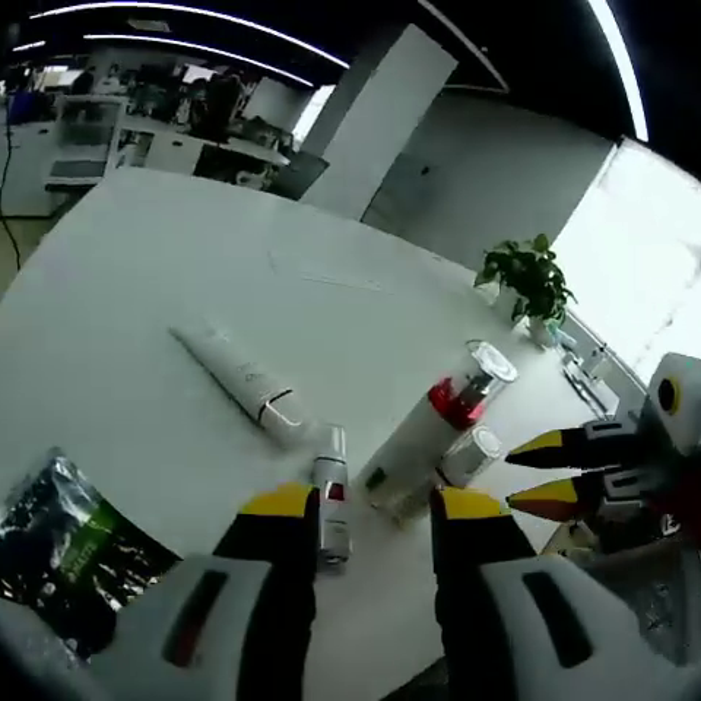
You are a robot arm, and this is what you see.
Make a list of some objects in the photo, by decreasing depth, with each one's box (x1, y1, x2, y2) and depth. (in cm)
1. white cabinet: [145, 133, 206, 175]; 148.8 cm
2. green potted plant: [475, 234, 574, 334]; 103.1 cm
3. white squeeze tube: [171, 324, 314, 447]; 25.1 cm
4. small white bottle: [313, 425, 352, 570]; 22.3 cm

